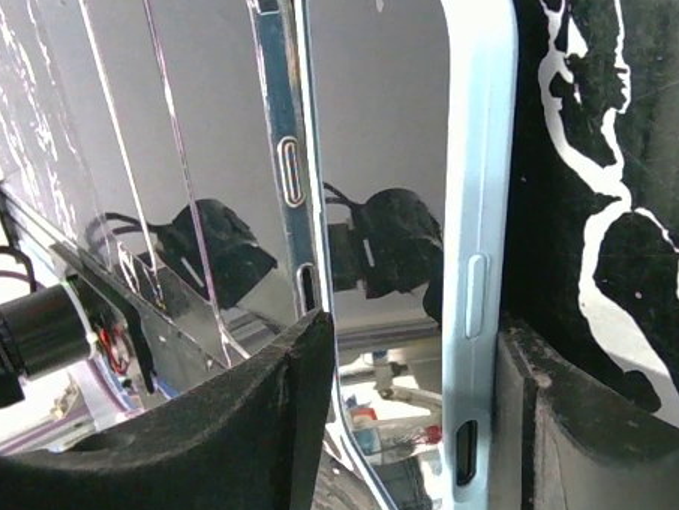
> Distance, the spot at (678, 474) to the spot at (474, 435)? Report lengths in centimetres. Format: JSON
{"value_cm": 11.3}
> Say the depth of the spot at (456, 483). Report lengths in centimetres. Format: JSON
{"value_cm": 15.3}
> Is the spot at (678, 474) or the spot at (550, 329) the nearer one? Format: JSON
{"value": "spot at (678, 474)"}
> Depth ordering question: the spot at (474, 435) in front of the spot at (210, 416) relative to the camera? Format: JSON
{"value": false}
